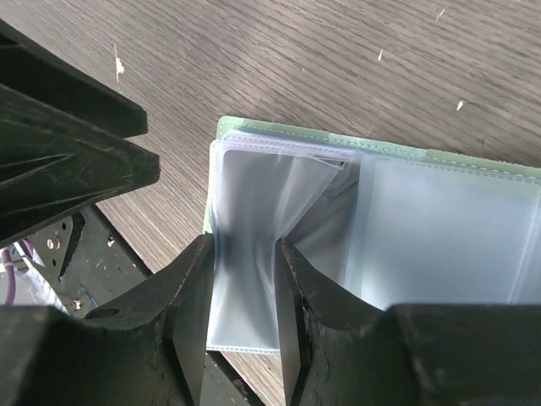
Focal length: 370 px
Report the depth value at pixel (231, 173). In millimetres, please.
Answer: 140 mm from the camera.
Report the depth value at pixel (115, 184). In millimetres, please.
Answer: 146 mm from the camera.
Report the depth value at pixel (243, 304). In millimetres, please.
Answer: 151 mm from the camera.
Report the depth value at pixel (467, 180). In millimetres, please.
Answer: 124 mm from the camera.
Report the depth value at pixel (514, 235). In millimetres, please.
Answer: 118 mm from the camera.
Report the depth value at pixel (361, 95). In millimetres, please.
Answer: 148 mm from the camera.
